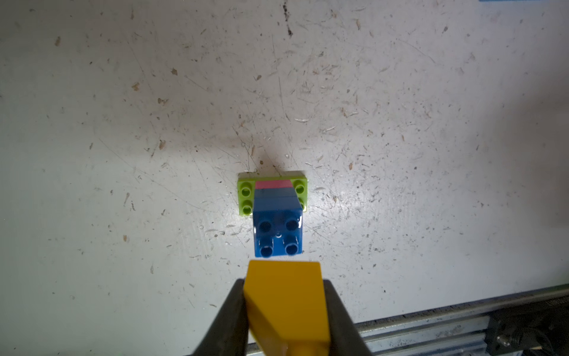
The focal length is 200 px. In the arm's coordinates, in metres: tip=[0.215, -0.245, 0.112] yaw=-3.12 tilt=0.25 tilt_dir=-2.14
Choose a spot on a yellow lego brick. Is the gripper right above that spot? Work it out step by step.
Yellow lego brick: at (283, 288)
Going straight down, the gripper lands at: (276, 247)
Offset right in the picture ~ -0.003 m
Offset up in the picture ~ 0.017 m (measured parallel to the ground, though from here the point appears below the landing spot)
Picture right, in the arm's axes = (cos(yaw), sin(yaw)) = (cos(-3.12), sin(-3.12)) = (-1.000, -0.022)
Picture up, in the arm's axes = (-sin(yaw), cos(yaw)) = (0.022, -1.000)
Move = offset right * picture right + offset up * picture up = -0.003 * (-1.000, -0.022) + 0.017 * (0.022, -1.000) = (0.003, -0.017) m
Target = tip + move = (0.215, -0.245) + (0.003, -0.017) = (0.218, -0.262) m
Length of the move = sqrt(0.003**2 + (-0.017)**2) = 0.017 m
Lined up (within 0.02 m)? 0.017 < 0.02, so yes
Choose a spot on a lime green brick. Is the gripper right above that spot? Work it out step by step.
Lime green brick: at (246, 183)
Going straight down, the gripper lands at: (276, 247)
Offset right in the picture ~ -0.019 m
Offset up in the picture ~ 0.024 m
Picture right, in the arm's axes = (cos(yaw), sin(yaw)) = (cos(-3.12), sin(-3.12)) = (-1.000, -0.022)
Picture up, in the arm's axes = (-sin(yaw), cos(yaw)) = (0.022, -1.000)
Move = offset right * picture right + offset up * picture up = -0.019 * (-1.000, -0.022) + 0.024 * (0.022, -1.000) = (0.020, -0.024) m
Target = tip + move = (0.215, -0.245) + (0.020, -0.024) = (0.235, -0.269) m
Length of the move = sqrt(0.020**2 + (-0.024)**2) = 0.031 m
Lined up (within 0.02 m)? 0.031 >= 0.02, so no
